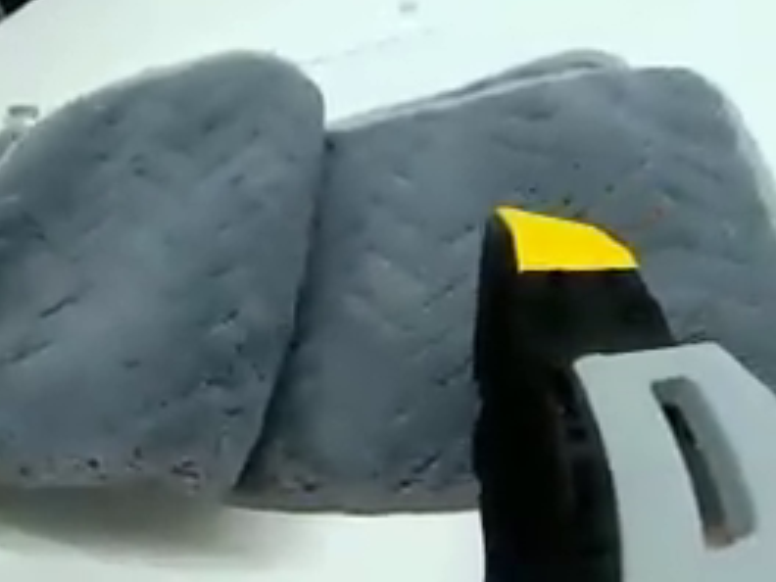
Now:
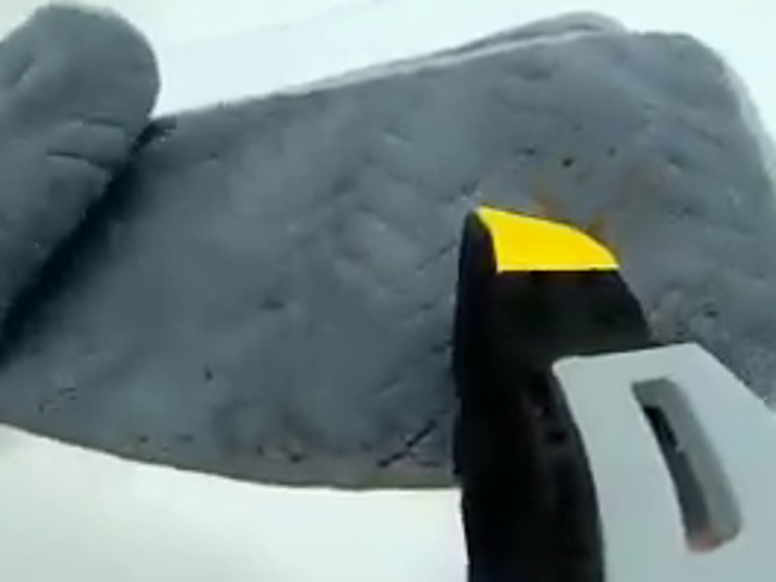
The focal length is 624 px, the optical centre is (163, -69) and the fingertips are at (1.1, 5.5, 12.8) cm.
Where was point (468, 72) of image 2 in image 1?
[470, 113]
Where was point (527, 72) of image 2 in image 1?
[529, 112]
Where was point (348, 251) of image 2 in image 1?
[357, 289]
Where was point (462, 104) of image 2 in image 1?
[464, 145]
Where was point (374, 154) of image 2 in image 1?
[382, 195]
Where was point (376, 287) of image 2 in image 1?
[383, 324]
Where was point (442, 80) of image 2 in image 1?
[443, 123]
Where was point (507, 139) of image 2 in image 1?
[507, 179]
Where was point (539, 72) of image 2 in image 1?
[540, 112]
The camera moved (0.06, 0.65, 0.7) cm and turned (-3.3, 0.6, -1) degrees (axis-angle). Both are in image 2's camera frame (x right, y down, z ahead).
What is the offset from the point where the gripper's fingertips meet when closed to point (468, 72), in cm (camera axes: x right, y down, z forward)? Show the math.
Match in image 1: (470, 113)
Lens distortion: too large to triangulate
Depth by eye ≈ 21.6 cm
Right of the camera ≈ 11.8 cm
Down from the camera ≈ 5.4 cm
Offset = (right, down, depth) - fingertips = (11.8, 5.4, 21.6) - (1.1, 5.5, 12.8) = (10.7, -0.1, 8.8) cm
If I closed now, would that point be between the fingertips? no
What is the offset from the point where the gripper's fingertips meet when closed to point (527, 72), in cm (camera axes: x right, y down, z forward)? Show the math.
Match in image 1: (529, 112)
Lens distortion: too large to triangulate
Depth by eye ≈ 19.4 cm
Right of the camera ≈ 13.2 cm
Down from the camera ≈ 5.1 cm
Offset = (right, down, depth) - fingertips = (13.2, 5.1, 19.4) - (1.1, 5.5, 12.8) = (12.1, -0.4, 6.6) cm
If I closed now, would that point be between the fingertips? no
